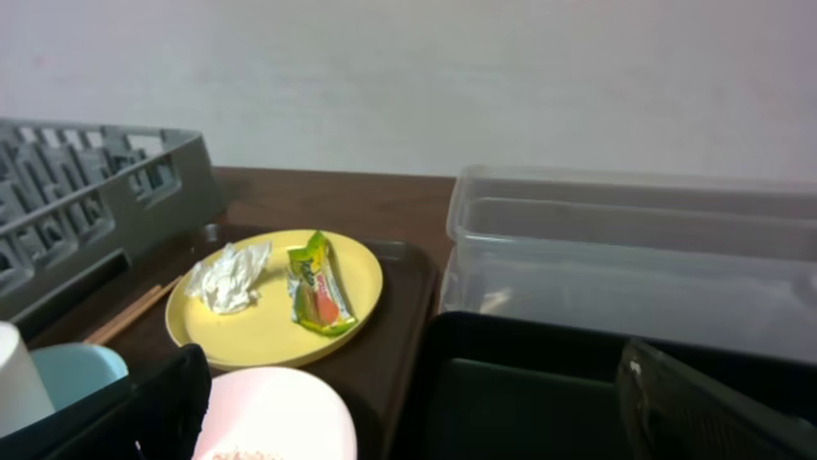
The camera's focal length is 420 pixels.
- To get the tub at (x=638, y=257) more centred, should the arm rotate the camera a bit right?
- yes
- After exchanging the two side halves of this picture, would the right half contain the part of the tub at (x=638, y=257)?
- no
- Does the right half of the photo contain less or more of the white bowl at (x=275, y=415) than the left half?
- less
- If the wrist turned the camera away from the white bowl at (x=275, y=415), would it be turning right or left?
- right
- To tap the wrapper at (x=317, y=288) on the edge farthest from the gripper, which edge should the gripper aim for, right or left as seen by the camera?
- left
